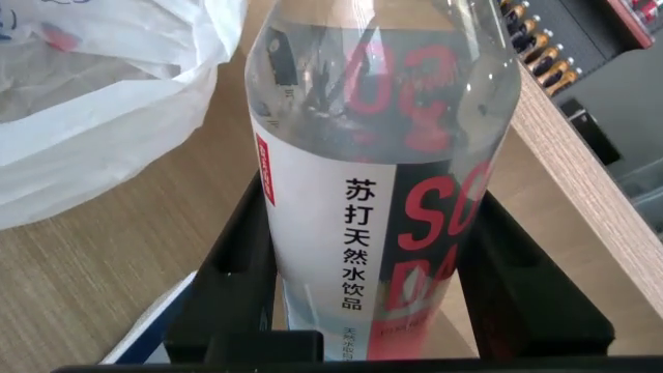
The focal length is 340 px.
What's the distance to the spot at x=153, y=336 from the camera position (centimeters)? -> About 16.7 cm
